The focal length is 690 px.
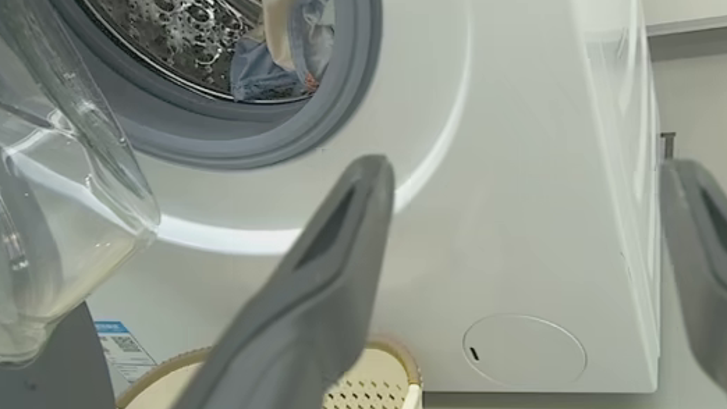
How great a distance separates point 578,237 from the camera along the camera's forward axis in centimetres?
46.2

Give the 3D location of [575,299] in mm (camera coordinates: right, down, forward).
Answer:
(156, 71, 504)

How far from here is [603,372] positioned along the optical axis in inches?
21.72

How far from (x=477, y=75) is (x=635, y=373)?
0.30 metres

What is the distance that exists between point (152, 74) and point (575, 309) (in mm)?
390

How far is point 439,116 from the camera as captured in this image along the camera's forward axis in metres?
0.45

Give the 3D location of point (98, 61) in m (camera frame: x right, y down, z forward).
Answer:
(-0.202, -0.112, 0.564)

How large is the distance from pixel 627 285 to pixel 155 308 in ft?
1.35

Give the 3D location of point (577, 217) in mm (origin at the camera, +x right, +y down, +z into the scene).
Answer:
(141, 10, 450)

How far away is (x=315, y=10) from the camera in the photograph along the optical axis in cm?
54.7

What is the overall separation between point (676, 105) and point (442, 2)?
61.7cm

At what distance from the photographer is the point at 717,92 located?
0.87 metres

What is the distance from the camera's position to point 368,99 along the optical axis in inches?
18.26

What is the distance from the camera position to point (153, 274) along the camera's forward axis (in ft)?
2.06

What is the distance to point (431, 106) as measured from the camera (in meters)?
0.45

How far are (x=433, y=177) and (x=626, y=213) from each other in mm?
139

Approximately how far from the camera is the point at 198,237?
0.59 m
